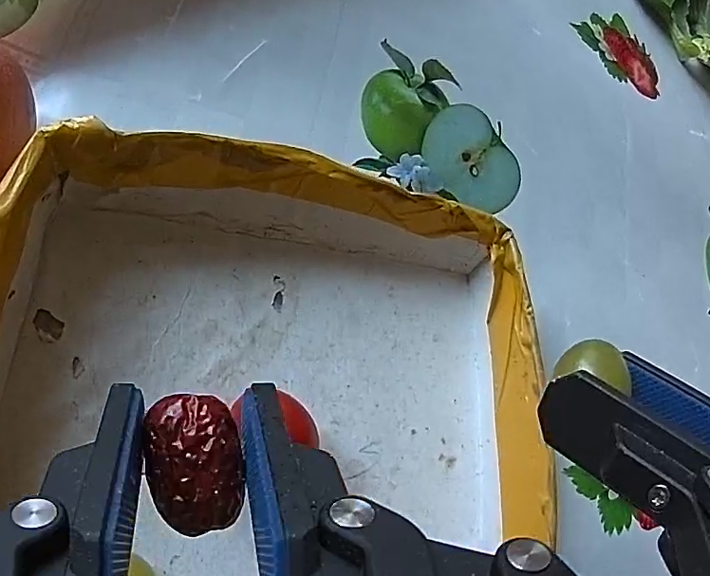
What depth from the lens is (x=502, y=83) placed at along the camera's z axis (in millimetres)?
303

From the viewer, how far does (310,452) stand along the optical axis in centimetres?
10.4

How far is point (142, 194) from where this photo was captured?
7.76 inches

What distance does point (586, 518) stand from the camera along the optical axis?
237 mm

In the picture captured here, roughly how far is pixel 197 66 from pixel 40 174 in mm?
110

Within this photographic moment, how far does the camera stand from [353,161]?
10.29 inches

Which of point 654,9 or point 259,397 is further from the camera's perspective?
point 654,9

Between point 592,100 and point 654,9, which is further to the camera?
point 654,9

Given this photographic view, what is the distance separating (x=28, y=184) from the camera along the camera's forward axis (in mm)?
155

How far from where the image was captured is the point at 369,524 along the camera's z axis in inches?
3.25

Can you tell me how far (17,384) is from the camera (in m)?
0.166

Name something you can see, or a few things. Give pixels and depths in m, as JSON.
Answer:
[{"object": "wrinkled red date", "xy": [193, 461], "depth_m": 0.107}, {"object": "yellow-rimmed tray", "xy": [275, 160], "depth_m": 0.198}, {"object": "counter", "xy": [581, 235], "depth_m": 0.298}]

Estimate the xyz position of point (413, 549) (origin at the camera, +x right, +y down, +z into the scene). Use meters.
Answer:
(0.010, 0.037, 0.078)

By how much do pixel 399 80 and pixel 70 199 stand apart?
0.170 meters

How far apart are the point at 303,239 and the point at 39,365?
0.110 meters

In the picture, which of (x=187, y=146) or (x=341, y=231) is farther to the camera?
(x=341, y=231)

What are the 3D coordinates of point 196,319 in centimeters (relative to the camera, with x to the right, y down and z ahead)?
(-5.6, 1.1, 20.2)

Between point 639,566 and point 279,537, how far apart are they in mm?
243
